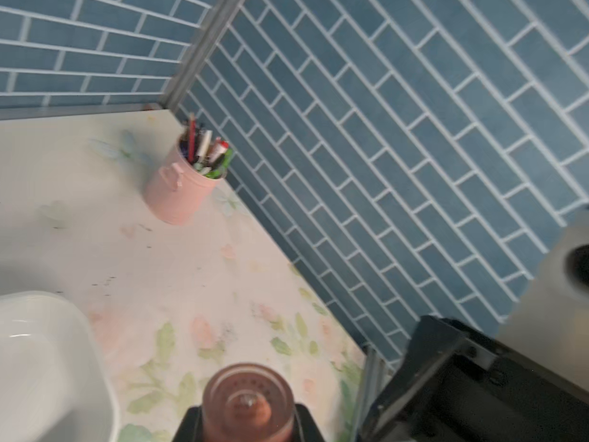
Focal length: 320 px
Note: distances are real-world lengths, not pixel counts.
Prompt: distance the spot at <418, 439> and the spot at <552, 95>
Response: 55.7 cm

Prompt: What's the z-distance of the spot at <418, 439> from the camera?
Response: 19.0 cm

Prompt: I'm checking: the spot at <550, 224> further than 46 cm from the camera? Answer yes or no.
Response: yes

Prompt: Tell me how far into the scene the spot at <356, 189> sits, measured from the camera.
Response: 68.4 cm

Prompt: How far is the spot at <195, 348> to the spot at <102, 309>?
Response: 13.6 cm

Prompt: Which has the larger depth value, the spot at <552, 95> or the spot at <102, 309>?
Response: the spot at <552, 95>

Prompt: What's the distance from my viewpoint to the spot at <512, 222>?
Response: 61.9 cm

